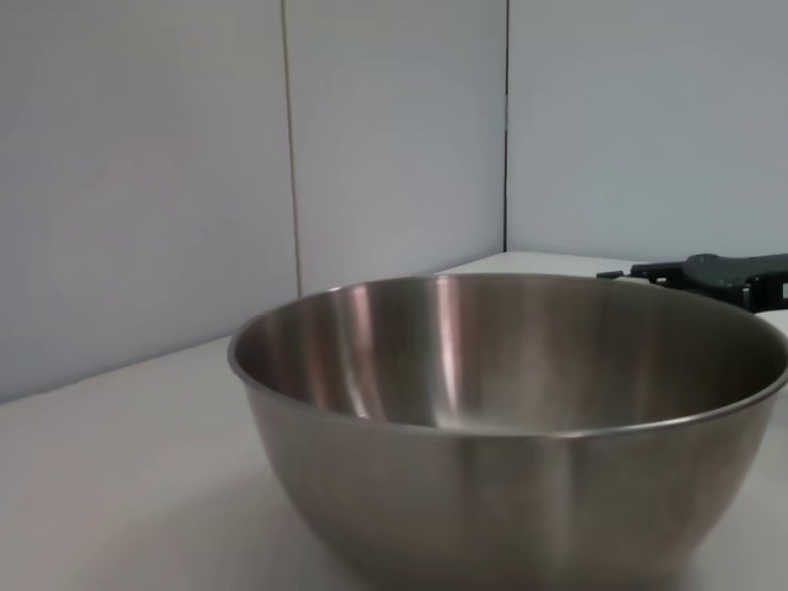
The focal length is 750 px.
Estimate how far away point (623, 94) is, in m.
0.870
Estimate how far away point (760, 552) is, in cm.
30.6
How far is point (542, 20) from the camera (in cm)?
91.7
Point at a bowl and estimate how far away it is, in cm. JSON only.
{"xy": [511, 420], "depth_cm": 40.3}
